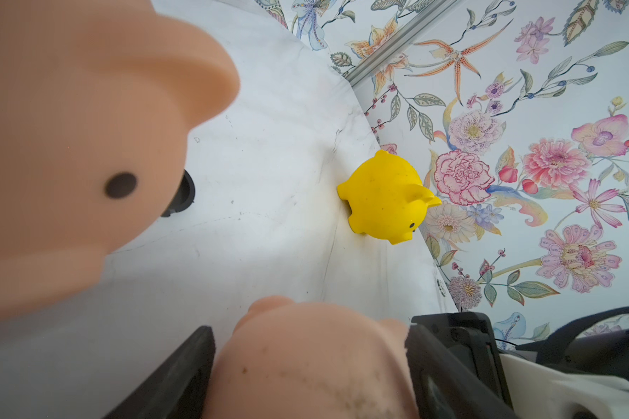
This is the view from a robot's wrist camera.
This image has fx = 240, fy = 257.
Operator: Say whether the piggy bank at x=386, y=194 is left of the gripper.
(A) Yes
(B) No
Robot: B
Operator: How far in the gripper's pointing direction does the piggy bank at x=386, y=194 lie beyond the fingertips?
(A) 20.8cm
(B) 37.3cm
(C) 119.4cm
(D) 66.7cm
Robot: A
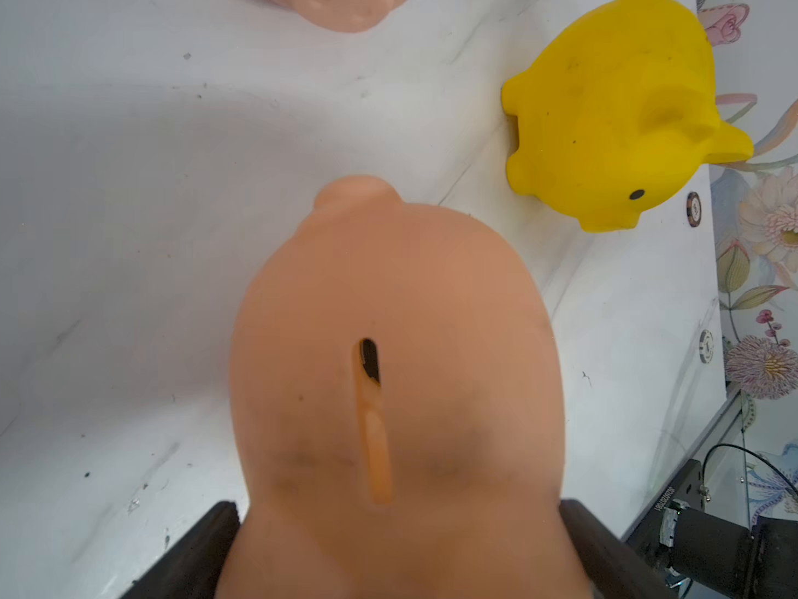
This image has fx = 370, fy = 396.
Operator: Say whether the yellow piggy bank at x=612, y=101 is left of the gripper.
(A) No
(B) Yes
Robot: A
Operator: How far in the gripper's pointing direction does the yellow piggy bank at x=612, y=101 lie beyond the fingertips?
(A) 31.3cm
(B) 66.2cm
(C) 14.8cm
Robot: C
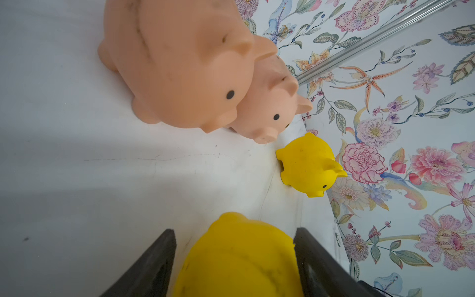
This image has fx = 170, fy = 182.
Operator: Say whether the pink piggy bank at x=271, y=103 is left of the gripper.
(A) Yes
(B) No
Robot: B
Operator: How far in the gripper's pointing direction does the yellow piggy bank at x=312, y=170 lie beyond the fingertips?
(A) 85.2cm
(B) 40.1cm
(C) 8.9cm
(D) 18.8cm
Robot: D
